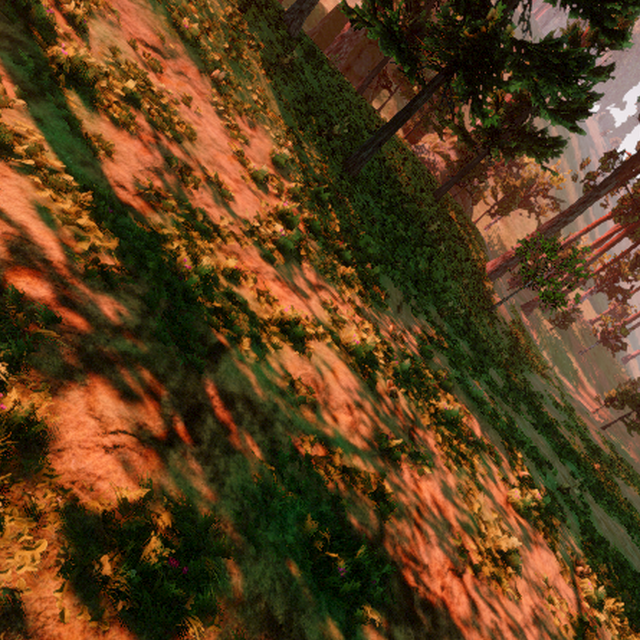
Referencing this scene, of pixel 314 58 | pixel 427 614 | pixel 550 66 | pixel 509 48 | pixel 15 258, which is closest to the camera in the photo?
pixel 15 258

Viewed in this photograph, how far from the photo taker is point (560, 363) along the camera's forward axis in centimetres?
4378

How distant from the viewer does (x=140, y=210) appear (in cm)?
742

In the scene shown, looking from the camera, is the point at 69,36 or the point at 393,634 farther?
the point at 69,36

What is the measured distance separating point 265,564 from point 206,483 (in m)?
0.98

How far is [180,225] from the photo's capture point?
26.5 ft

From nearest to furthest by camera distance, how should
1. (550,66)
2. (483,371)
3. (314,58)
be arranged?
(550,66) → (483,371) → (314,58)

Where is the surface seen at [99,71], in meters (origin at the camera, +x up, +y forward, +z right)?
(4.52, 8.96, -4.05)

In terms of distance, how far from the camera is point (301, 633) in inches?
160

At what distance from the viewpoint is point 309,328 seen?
8913mm

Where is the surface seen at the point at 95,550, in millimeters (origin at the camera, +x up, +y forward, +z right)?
(-1624, 3103, -1578)

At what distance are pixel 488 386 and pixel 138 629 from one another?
1578 centimetres

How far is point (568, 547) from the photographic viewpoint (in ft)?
37.6

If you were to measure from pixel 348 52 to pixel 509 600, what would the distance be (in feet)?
120

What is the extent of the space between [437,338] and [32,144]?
12707mm

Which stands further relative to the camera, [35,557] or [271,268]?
[271,268]

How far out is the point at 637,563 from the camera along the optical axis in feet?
52.1

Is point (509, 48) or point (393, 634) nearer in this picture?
point (393, 634)

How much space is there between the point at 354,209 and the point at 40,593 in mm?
15233

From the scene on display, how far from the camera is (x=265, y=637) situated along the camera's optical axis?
147 inches

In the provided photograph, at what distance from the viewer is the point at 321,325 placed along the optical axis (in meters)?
9.33

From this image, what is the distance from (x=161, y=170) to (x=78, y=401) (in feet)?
19.2

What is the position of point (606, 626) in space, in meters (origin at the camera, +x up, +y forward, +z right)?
(-7.06, 9.94, 6.59)
